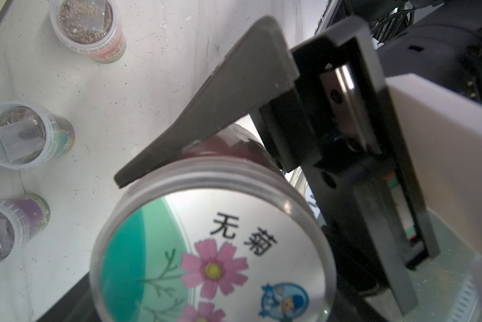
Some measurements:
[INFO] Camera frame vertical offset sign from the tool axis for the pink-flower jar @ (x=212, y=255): Up.
